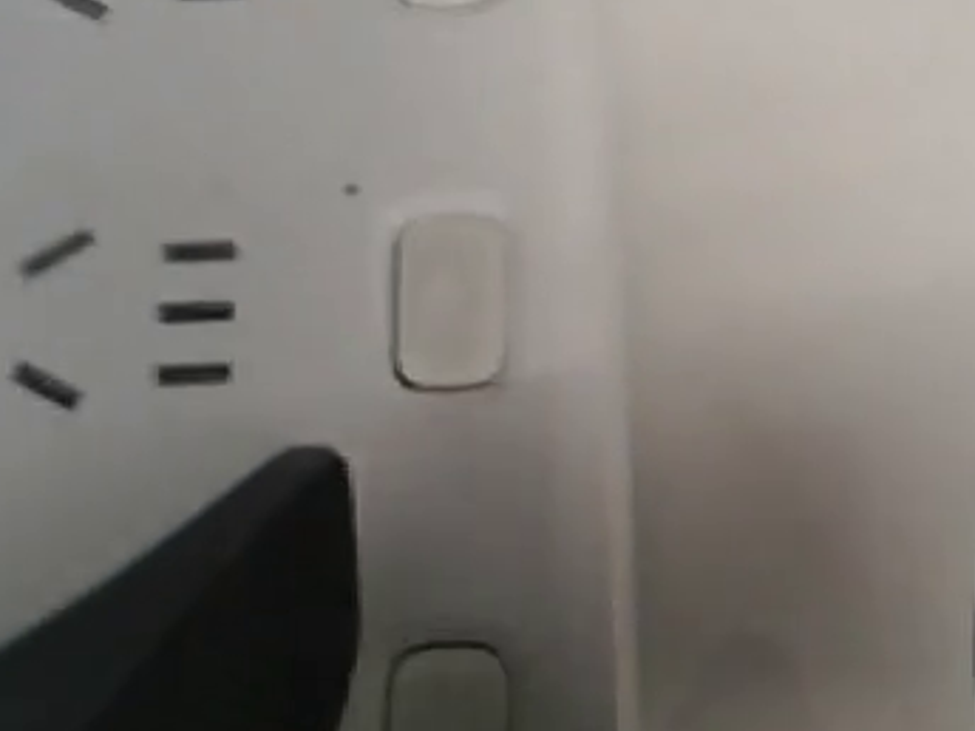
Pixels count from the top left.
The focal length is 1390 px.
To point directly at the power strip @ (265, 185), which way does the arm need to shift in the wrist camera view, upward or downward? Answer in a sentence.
Move up in the image.
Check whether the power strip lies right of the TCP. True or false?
False
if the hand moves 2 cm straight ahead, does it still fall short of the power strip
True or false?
True
